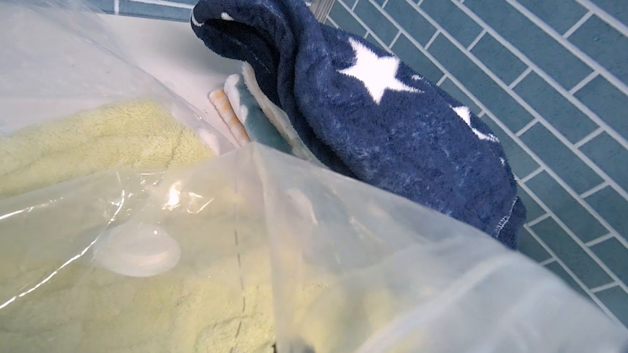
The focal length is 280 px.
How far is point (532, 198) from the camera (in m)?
0.48
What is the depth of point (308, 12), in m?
0.27
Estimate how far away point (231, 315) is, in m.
0.20
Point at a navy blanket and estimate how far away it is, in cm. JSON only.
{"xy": [375, 121], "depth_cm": 24.8}
